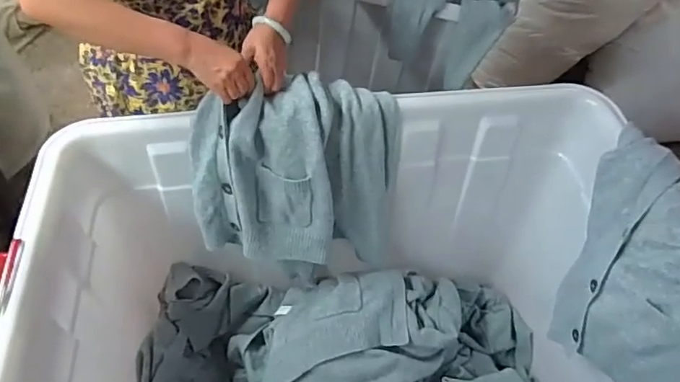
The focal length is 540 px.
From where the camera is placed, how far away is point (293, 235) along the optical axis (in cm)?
100.4

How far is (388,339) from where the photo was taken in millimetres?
1085

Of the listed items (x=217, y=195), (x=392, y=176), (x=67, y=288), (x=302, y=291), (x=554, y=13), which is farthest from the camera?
(x=554, y=13)

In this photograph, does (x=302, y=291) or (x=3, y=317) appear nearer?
(x=3, y=317)

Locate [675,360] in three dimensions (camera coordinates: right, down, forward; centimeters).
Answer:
(47.0, 23.8, 75.5)

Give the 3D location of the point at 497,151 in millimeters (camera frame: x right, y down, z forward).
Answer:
(305, -76, 1045)

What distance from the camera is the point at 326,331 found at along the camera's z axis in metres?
1.064

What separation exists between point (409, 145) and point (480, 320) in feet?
1.693

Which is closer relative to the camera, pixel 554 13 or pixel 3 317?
pixel 3 317

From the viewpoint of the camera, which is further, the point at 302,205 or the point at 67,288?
the point at 302,205

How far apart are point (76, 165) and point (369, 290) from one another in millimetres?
603

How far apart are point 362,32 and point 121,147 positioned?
67.2 cm

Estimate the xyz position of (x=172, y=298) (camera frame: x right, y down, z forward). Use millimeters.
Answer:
(-351, 227, 1131)

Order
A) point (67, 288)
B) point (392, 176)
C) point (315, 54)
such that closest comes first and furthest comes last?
1. point (67, 288)
2. point (392, 176)
3. point (315, 54)

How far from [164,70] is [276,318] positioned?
21.27 inches

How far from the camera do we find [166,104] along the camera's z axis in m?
0.993

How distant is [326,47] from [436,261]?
23.71 inches

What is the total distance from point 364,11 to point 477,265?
66.8cm

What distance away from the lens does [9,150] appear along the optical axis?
1607mm

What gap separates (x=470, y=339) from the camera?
1.239 metres

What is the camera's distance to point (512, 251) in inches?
48.92

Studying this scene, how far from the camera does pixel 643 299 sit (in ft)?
2.613

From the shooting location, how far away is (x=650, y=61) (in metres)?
2.069
